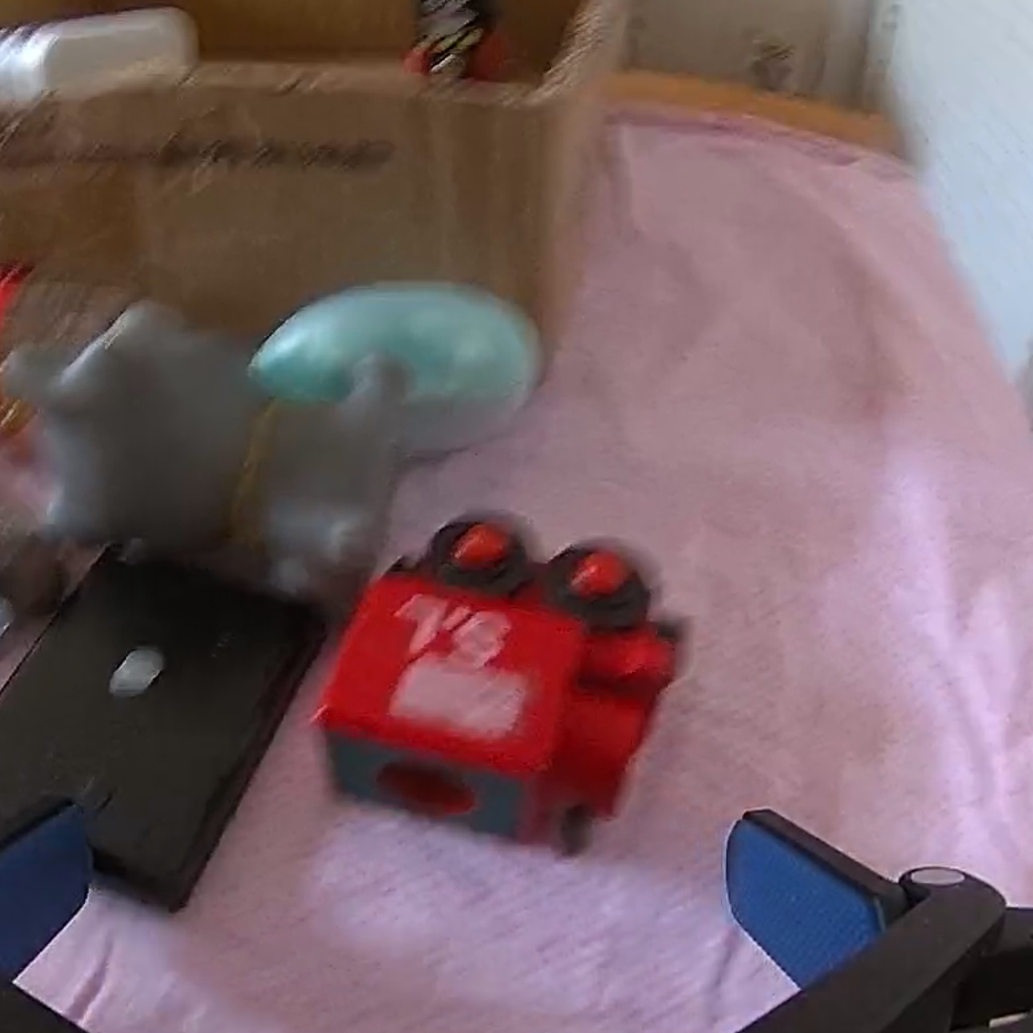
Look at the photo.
Suppose the fingers open to 10 cm. Is the red toy train too wide to slip between them?
Options: Yes | No
Answer:
No
i want the red toy train at x=493, y=688 where the cardboard box at x=263, y=183 is. how far left/right, up/down and forward/back in camera terms?
Options: left by 4.5 cm / down by 10.3 cm / forward by 5.4 cm | right by 4.5 cm / up by 10.3 cm / forward by 5.4 cm | left by 4.5 cm / up by 10.3 cm / forward by 5.4 cm | right by 4.5 cm / down by 10.3 cm / forward by 5.4 cm
Answer:
left by 4.5 cm / up by 10.3 cm / forward by 5.4 cm
Hey, the place where the cardboard box at x=263, y=183 is: how would the grey animal toy at x=167, y=454 have to move to get there, in the camera's left/right, up/down and forward/back?
Options: right by 1.0 cm / down by 6.5 cm / forward by 3.5 cm | right by 1.0 cm / up by 6.5 cm / forward by 3.5 cm
Answer:
right by 1.0 cm / up by 6.5 cm / forward by 3.5 cm
